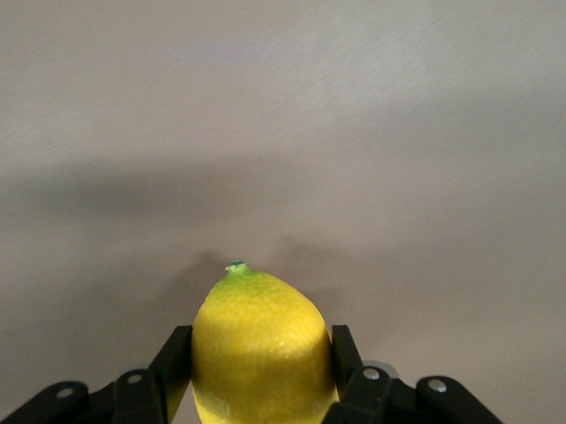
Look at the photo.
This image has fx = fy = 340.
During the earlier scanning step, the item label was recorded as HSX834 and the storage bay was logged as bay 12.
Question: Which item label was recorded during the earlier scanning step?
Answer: The recorded item label was HSX834.

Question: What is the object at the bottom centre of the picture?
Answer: A lemon.

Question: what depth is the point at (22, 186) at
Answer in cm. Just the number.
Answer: 17.9

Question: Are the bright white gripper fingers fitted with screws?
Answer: Yes, but the fingers are black.

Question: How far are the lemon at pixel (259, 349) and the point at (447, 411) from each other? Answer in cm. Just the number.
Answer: 6.5

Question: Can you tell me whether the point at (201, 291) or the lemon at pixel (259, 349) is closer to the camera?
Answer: lemon at pixel (259, 349)

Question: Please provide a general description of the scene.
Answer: A yellow lemon with a greenish tip is positioned between two black gripper fingers at the bottom of the image. Behind it is a plain, greyish-beige surface with soft, blurred shadows. No other distinct objects are visible.

